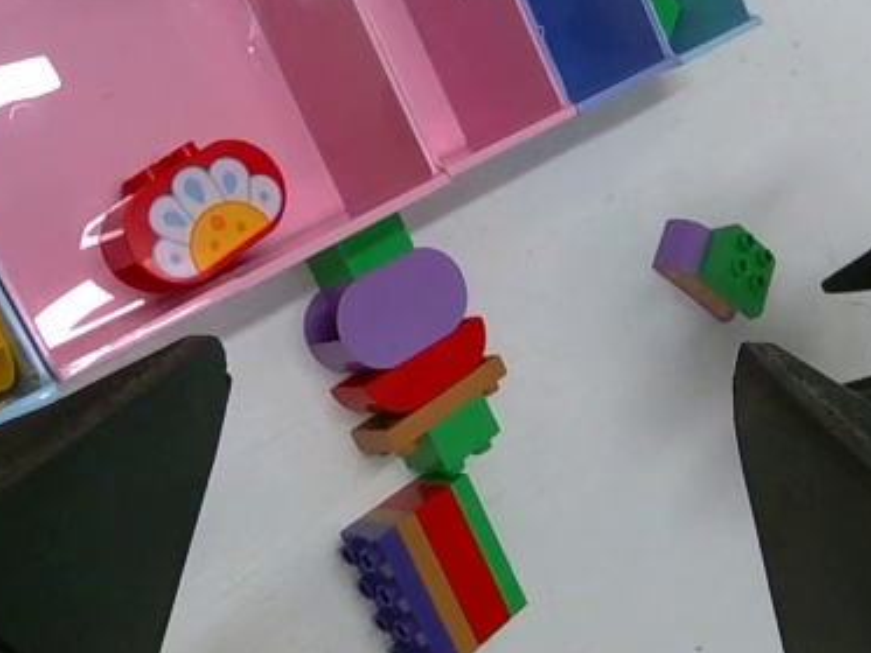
(1) If columns are counted from the image's right edge, is the smaller green brick @ (736,271)'s column number minus the purple studded brick @ (393,586)'s positive or negative?
Solution: Negative.
(2) If someone said the smaller green brick @ (736,271) is to the right of the purple studded brick @ (393,586) in this photo, would they be wrong?
Solution: No.
(3) After turning the picture upside down, would the smaller green brick @ (736,271) end up nearer the top edge than the purple studded brick @ (393,586)?
Solution: No.
